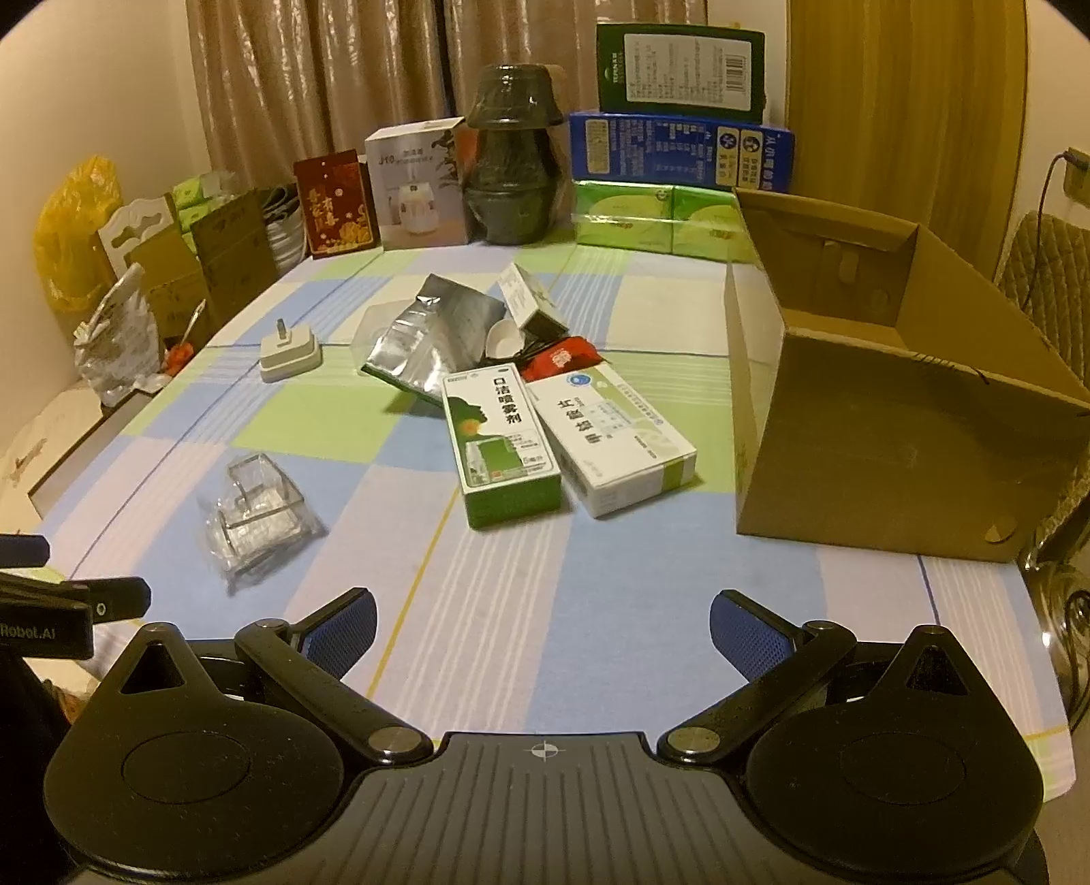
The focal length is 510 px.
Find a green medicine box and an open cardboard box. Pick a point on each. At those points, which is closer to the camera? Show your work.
Green medicine box: at (499, 453), depth: about 28.7 cm
Open cardboard box: at (886, 422), depth: about 19.7 cm
Comparison: 19.7 < 28.7
Closer: open cardboard box
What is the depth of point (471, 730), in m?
0.199
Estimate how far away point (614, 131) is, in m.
0.508
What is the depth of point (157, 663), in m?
0.065
